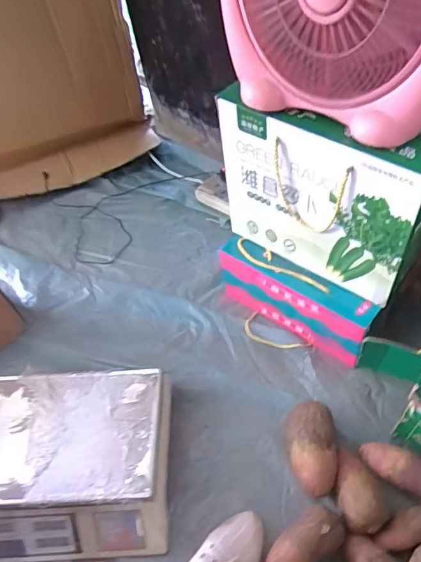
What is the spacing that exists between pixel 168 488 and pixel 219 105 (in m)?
0.649

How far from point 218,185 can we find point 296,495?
81.6cm

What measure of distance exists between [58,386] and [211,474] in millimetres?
319

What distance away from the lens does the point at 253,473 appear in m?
0.722

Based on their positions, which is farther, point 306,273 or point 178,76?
point 178,76

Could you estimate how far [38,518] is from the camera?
0.670m

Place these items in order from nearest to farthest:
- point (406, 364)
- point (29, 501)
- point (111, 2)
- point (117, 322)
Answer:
point (406, 364), point (29, 501), point (117, 322), point (111, 2)

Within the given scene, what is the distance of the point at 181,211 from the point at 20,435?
0.698 m

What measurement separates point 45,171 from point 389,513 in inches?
49.72

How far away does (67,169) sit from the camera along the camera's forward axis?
4.635 ft

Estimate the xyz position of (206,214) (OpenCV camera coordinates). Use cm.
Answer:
(-0.3, -15.7, 119.4)

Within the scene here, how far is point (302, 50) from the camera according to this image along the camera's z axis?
622mm

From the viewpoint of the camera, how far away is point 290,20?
2.021ft

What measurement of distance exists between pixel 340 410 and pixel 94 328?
1.836 ft

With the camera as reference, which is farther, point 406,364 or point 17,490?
point 17,490

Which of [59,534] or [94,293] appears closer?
[59,534]

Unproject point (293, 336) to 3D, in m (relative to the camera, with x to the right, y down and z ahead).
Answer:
(0.178, 0.123, 0.901)

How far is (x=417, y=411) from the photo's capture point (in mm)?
635

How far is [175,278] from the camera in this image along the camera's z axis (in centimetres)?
106.6

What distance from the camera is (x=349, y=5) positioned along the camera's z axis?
0.555 meters

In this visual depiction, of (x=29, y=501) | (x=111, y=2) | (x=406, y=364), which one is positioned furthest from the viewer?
(x=111, y=2)

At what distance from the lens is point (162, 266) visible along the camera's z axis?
43.88 inches

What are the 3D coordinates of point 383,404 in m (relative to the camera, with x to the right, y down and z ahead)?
(0.345, 0.246, 0.796)
